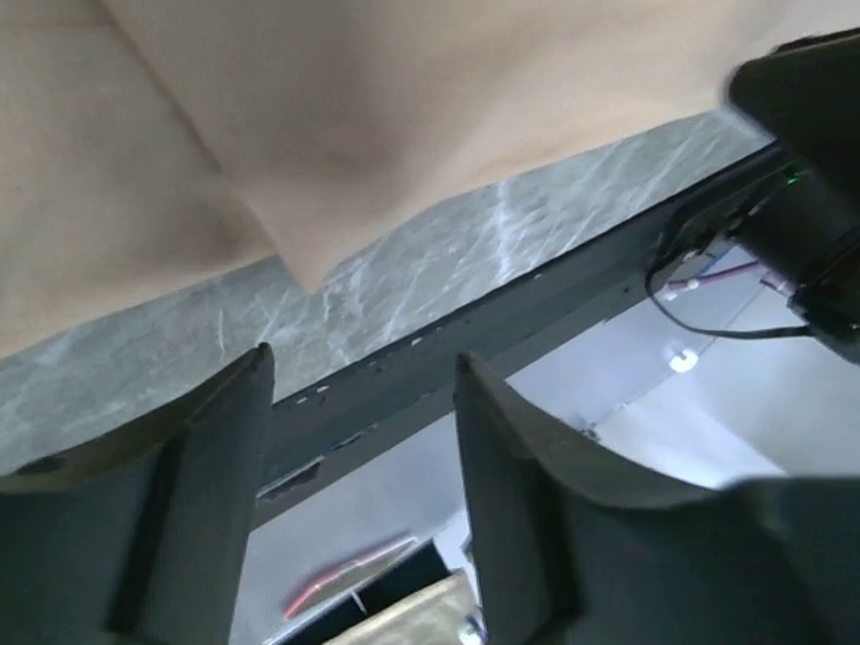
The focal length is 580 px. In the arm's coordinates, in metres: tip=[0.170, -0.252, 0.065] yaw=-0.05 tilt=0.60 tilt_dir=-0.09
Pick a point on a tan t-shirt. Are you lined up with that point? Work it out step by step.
Tan t-shirt: pixel (359, 84)
Spot straight below the gripper: (273, 242)
Error right in the picture ≈ 0.030 m
Error up in the picture ≈ 0.046 m
Picture right, in the arm's axes = (cos(yaw), sin(yaw)) = (cos(-0.05), sin(-0.05)) = (0.999, -0.050)
Picture up, in the arm's axes = (-sin(yaw), cos(yaw)) = (0.050, 0.999)
Move = error right × picture right + error up × picture up = 0.030 × (0.999, -0.050) + 0.046 × (0.050, 0.999) = (0.032, 0.044) m
New position = tip + move = (0.170, -0.252) + (0.032, 0.044) = (0.202, -0.208) m
Distance to move = √(0.032² + 0.044²) = 0.054 m
Lined up (within 0.02 m)? 0.054 ≥ 0.02, so no
